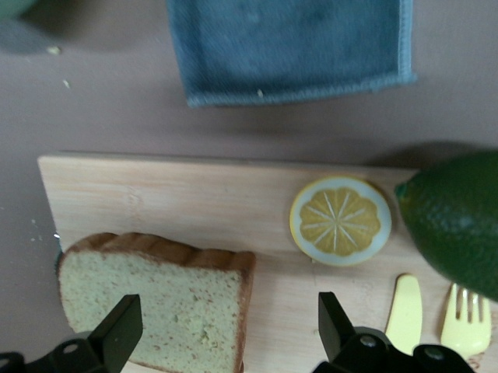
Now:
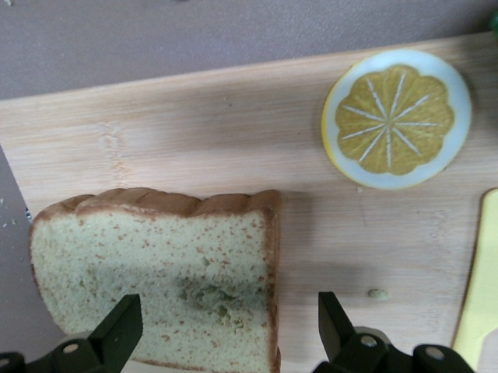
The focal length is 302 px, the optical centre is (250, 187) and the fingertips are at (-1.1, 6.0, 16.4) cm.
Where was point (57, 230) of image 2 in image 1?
[83, 260]
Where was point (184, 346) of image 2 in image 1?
[170, 355]
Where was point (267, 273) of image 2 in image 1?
[239, 312]
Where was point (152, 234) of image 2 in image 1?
[157, 274]
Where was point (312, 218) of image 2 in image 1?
[277, 275]
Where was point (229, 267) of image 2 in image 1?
[211, 304]
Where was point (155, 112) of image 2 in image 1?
[170, 185]
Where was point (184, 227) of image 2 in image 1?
[181, 273]
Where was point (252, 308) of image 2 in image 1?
[225, 335]
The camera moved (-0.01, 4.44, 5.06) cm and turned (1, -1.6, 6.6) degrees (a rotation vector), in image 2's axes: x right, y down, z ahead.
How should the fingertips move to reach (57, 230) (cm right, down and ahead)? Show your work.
In image 1: (83, 260)
Lens distortion: small
With the camera's turn undone = (83, 260) rotated by (-1, 1.6, -6.6) degrees = (103, 283)
Shift in y = 283 - 230 = 53 px
Pixels from centre = 283 - 187 = 96 px
Depth = (focal length * move down - pixels from centre * move ahead) / shift = (302 * 4.44 - 96 * 5.06) / 53 = (1340.88 - 485.76) / 53 = 855.12 / 53 = 16.1 cm
Right of the camera = (x - centre x) * depth / focal length = (57 - 250) * 16.1 / 302 = -10.3 cm
Down from the camera = (y - centre y) * depth / focal length = (230 - 187) * 16.1 / 302 = 2.3 cm
Offset = (right, down, depth) - fingertips = (-10.3, 2.3, 16.1) - (-1.1, 6.0, 16.4) = (-9.2, -3.7, -0.3) cm
Between the fingers? no
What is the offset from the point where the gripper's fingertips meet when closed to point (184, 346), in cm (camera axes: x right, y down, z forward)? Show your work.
In image 1: (170, 355)
Lens distortion: small, but the point shifts too little to triangulate reliably
Estimated depth: about 17.8 cm
Right of the camera = (x - centre x) * depth / focal length = (184 - 250) * 17.8 / 302 = -3.9 cm
Down from the camera = (y - centre y) * depth / focal length = (346 - 187) * 17.8 / 302 = 9.4 cm
Offset = (right, down, depth) - fingertips = (-3.9, 9.4, 17.8) - (-1.1, 6.0, 16.4) = (-2.8, 3.4, 1.4) cm
Between the fingers? no
